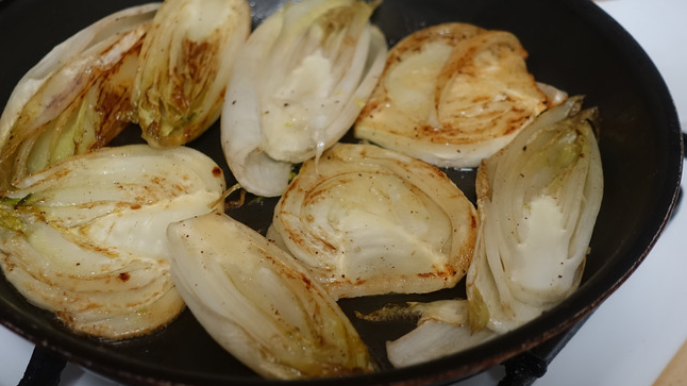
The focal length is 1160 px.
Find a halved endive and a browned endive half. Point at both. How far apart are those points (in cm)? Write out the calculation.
Halved endive: at (101, 234), depth ≈ 43.9 cm
Browned endive half: at (453, 95), depth ≈ 49.0 cm
Difference across the image ≈ 15.2 cm
Depth difference = 49.0 − 43.9 = 5.1 cm
Straight-line distance = √(difference across the image² + depth difference²) = √(15.2² + 5.1²) = 16.0 cm
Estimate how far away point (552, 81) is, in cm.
49.8
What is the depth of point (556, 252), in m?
0.419
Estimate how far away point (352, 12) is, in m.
0.512
